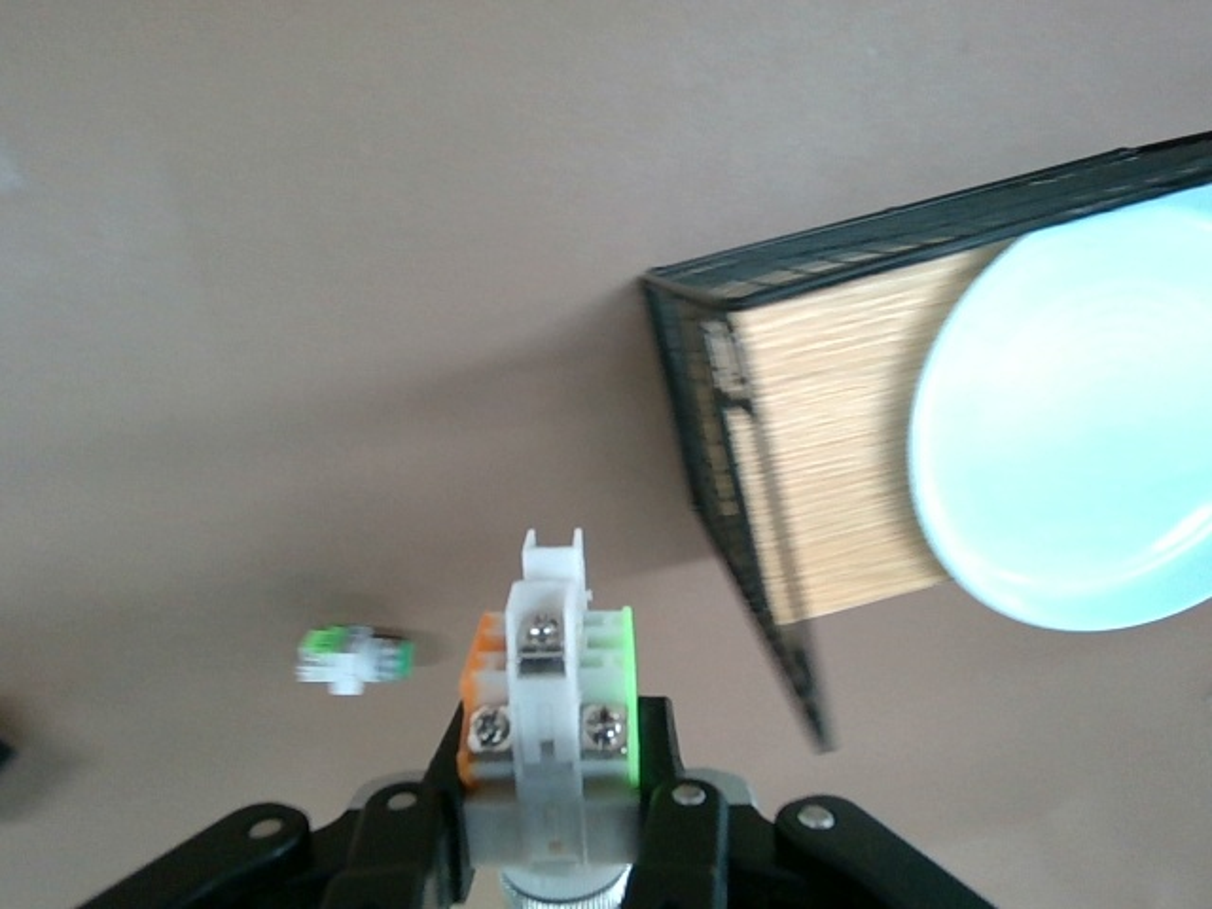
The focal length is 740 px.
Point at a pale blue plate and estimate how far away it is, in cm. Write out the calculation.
Position in the image: (1063, 421)
Edge pixels: (1060, 226), (1060, 627)
Apparent size = 627 - 226 = 401 px
Real size ≈ 17.3 cm
Depth = focal length * real size / apparent size = 740 * 17.3 / 401 = 31.9 cm
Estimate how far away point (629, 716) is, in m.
0.123
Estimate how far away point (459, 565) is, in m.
0.485
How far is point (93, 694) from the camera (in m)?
0.496
